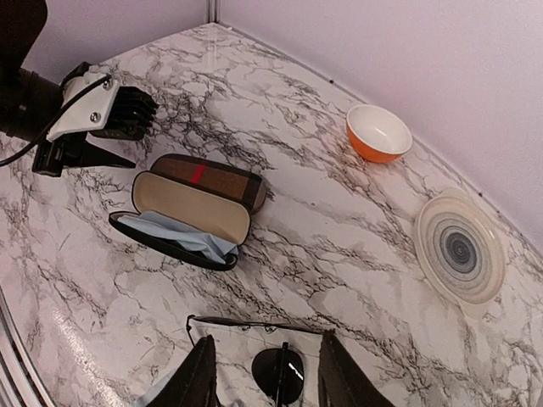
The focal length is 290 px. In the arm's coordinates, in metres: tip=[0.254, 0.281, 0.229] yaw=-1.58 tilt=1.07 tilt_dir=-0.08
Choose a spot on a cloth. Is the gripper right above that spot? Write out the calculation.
Cloth: pixel (153, 224)
Spot straight below the gripper: (241, 371)
Error right in the image: about -0.101 m
Error up in the image: about 0.144 m
Image right, in the arm's axes = (cos(yaw), sin(yaw)) = (cos(-1.58), sin(-1.58)) = (-0.009, -1.000)
Image up, in the arm's axes = (-sin(yaw), cos(yaw)) = (1.000, -0.009)
Move = error right * image right + error up * image up = -0.101 * (-0.009, -1.000) + 0.144 * (1.000, -0.009) = (0.145, 0.100) m
Goal = tip + move = (0.254, 0.281) + (0.145, 0.100) = (0.399, 0.381) m
Length of the move = sqrt(0.145^2 + 0.100^2) = 0.176 m
Lined up (within 0.02 m)? 0.176 >= 0.02, so no
